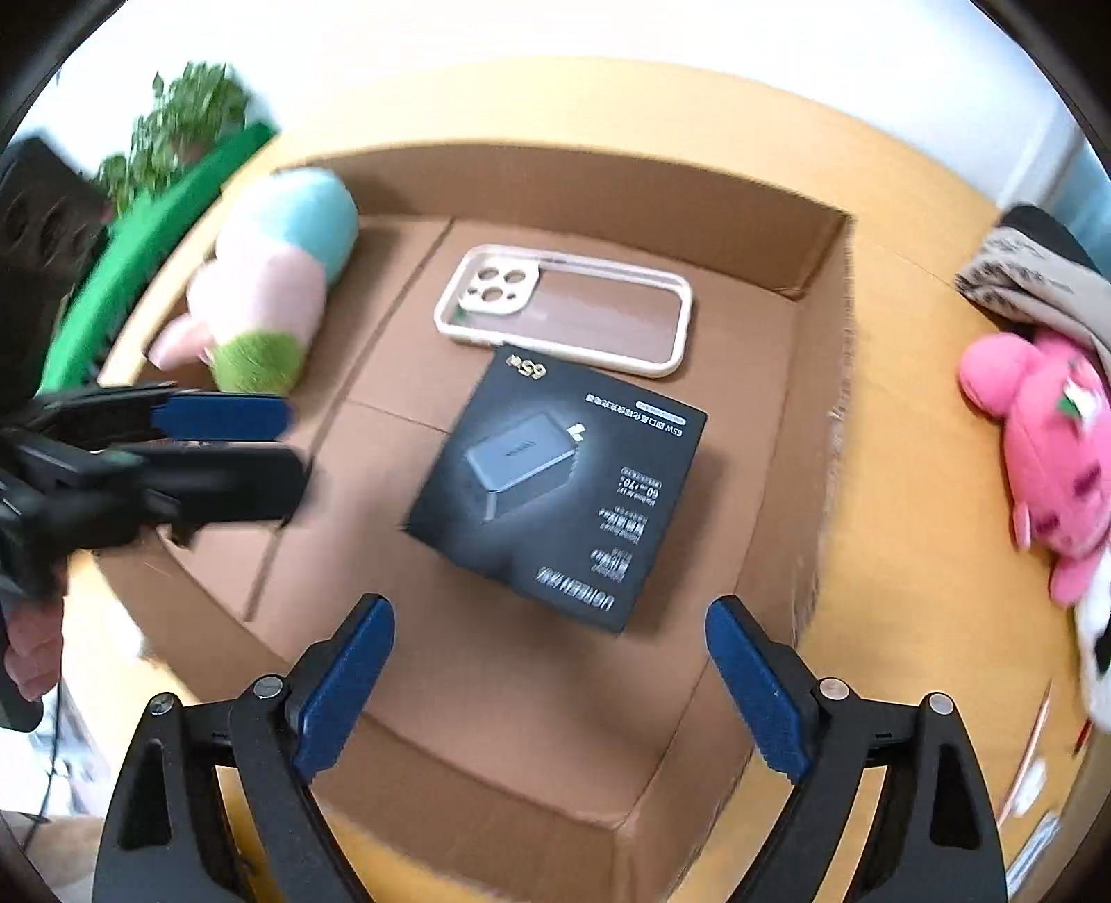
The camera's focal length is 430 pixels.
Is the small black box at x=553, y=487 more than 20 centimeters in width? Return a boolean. false
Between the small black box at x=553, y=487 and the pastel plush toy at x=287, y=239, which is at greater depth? the pastel plush toy
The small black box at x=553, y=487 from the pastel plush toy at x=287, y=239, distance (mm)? roughly 225 millimeters
